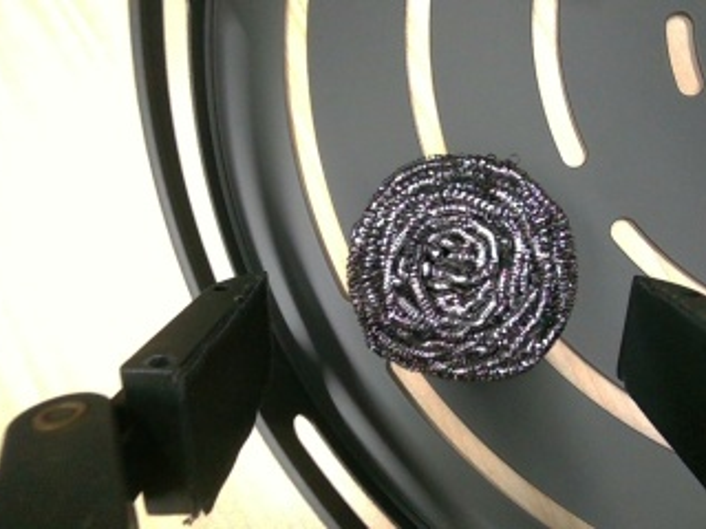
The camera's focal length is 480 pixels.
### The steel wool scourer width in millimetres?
~56 mm

